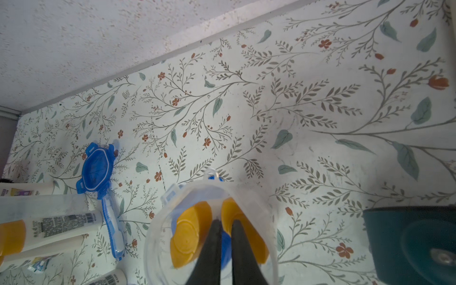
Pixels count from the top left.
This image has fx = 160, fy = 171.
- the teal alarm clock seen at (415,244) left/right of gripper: Right.
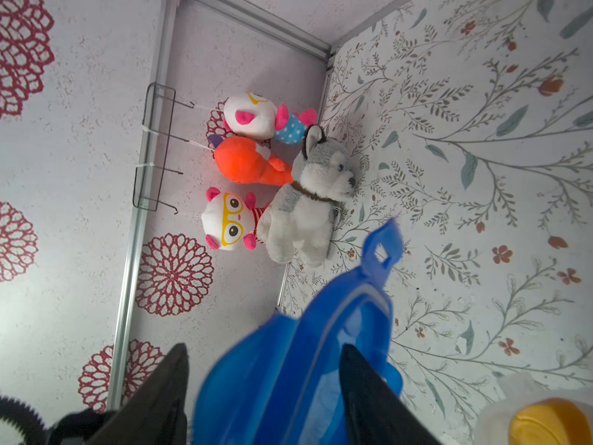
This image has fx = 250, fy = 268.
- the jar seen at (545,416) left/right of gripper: Right.
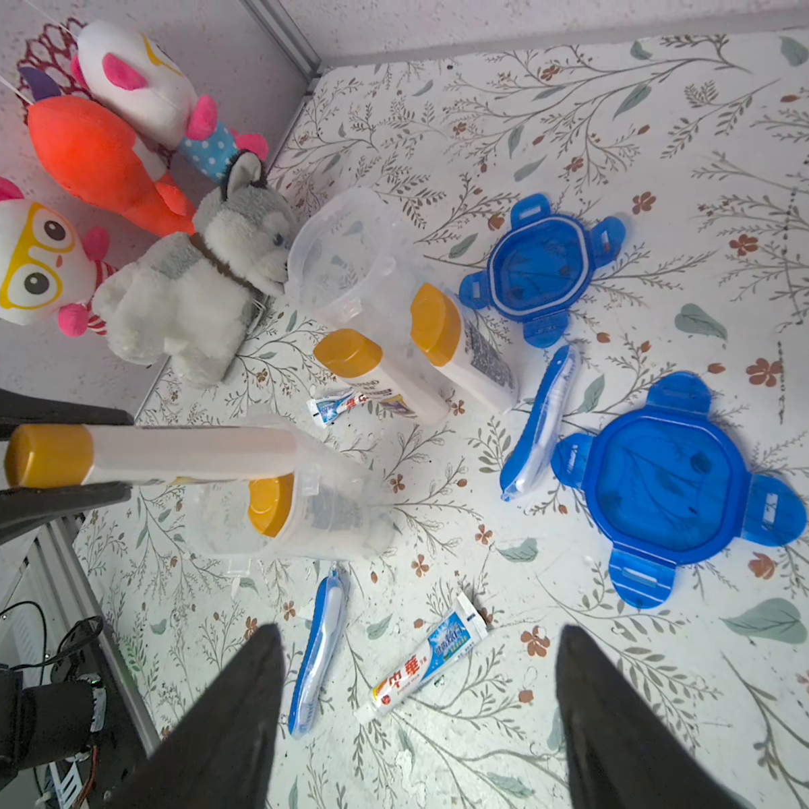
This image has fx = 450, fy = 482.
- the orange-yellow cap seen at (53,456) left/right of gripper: Left.
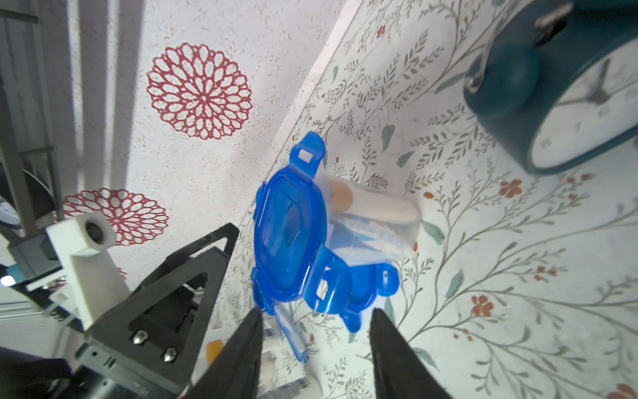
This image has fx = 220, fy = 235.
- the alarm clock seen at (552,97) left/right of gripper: Right.
